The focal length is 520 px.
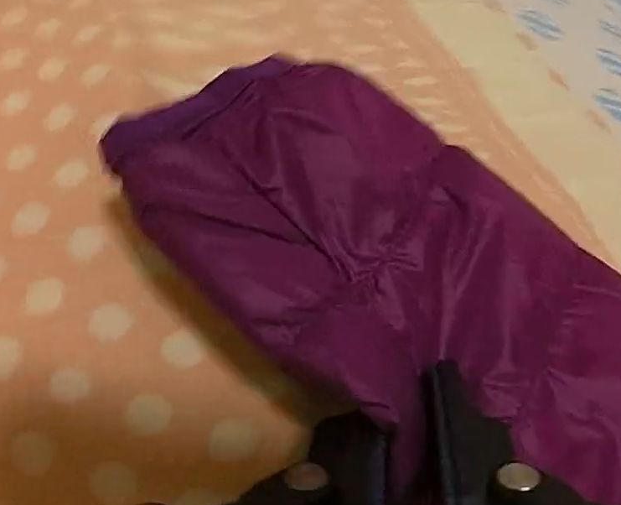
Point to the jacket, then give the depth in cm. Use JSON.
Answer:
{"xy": [365, 242], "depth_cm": 12.0}

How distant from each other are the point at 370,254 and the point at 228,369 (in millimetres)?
43

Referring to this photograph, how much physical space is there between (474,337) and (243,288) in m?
0.06

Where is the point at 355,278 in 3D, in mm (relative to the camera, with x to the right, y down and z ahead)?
(10, 6, 116)

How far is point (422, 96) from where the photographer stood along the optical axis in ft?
0.63

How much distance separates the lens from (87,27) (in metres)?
0.17

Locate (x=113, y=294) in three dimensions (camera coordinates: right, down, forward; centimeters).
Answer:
(-4.9, 1.0, 12.1)

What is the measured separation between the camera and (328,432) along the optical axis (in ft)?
0.30

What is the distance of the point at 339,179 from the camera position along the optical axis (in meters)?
0.12

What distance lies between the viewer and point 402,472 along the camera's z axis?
9.0 cm

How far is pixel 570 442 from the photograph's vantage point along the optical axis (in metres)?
0.11

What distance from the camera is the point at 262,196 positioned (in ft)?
0.40

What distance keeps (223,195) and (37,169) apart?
0.06 meters

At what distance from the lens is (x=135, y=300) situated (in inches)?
4.79

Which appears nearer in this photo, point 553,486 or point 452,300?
point 553,486

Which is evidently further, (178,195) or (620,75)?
(620,75)

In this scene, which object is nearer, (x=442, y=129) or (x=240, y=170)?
(x=240, y=170)

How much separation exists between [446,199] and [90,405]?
0.340 feet
